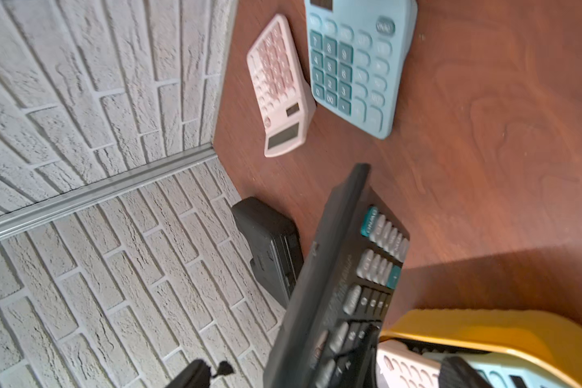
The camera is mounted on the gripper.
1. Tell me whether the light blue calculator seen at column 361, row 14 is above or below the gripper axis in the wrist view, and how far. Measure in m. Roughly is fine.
Up 0.13 m.
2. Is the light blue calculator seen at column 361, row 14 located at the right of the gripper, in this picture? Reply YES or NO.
YES.
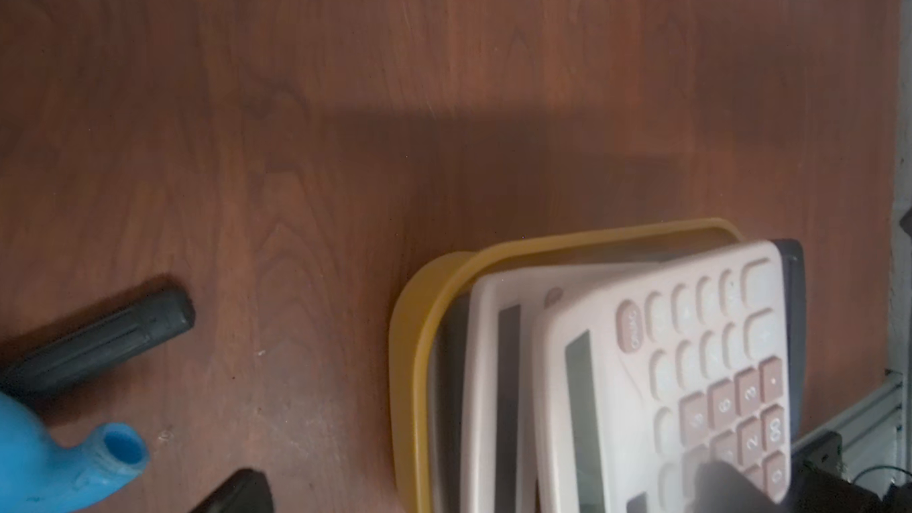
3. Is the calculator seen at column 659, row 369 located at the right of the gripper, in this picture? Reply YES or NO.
YES.
